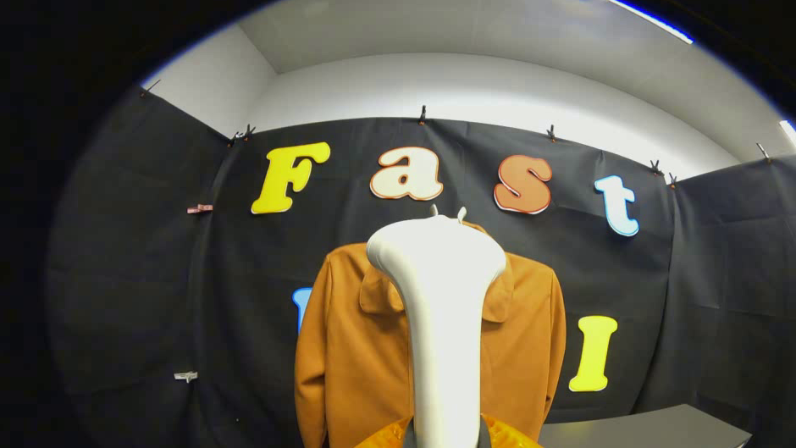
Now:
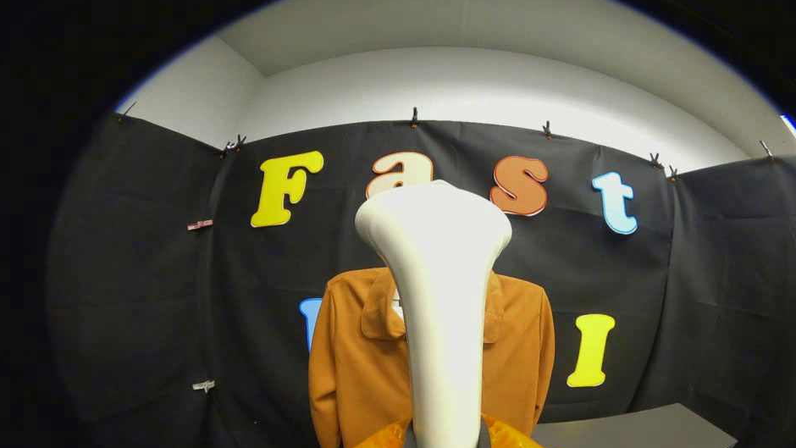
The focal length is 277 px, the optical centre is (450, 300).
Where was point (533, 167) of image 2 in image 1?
[537, 166]
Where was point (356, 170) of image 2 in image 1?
[362, 162]
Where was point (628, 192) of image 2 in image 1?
[630, 195]
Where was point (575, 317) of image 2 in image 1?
[578, 318]
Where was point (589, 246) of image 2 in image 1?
[592, 247]
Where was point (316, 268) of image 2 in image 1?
[313, 254]
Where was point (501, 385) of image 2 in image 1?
[510, 371]
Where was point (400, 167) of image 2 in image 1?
[405, 161]
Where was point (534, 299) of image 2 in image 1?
[545, 279]
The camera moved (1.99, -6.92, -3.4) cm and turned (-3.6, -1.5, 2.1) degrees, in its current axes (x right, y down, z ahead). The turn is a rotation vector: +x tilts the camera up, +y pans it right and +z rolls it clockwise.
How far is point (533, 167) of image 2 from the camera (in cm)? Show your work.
Same point in image 1: (537, 166)
Lens distortion: too large to triangulate
Depth ≈ 82.2 cm
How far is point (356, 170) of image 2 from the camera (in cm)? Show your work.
Same point in image 1: (362, 162)
Lens distortion: too large to triangulate
Depth ≈ 79.8 cm
